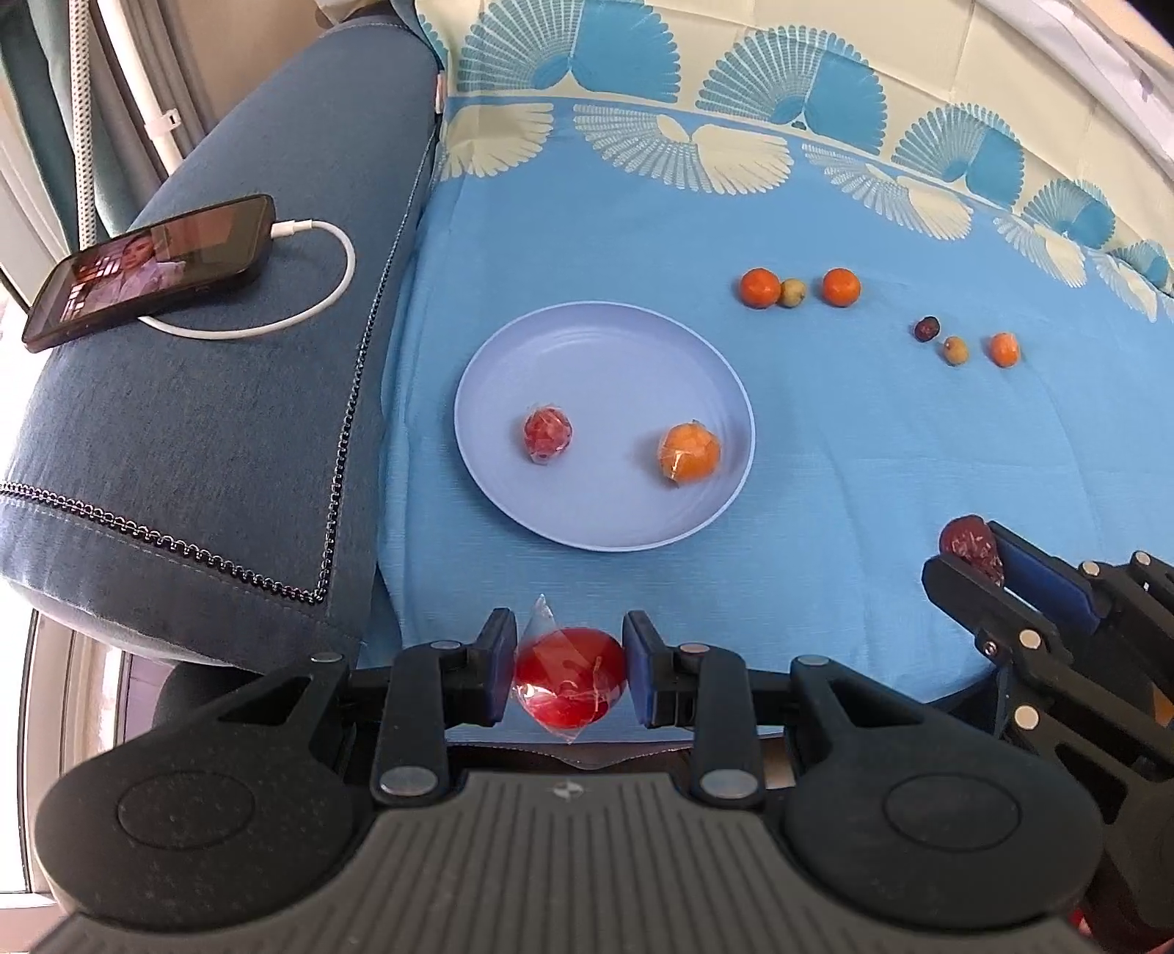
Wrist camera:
Operator: is the orange near <690, 452> over 2 cm wide
Robot: Yep.
Operator: need width of the pale blue plate
Robot: 20.2 cm.
Operator: The pale blue plate near <625, 372> and the orange near <690, 452>: distance?
Robot: 9.4 cm.
Operator: Which one is deeper in the image, the pale blue plate or the dark phone?
Robot: The pale blue plate.
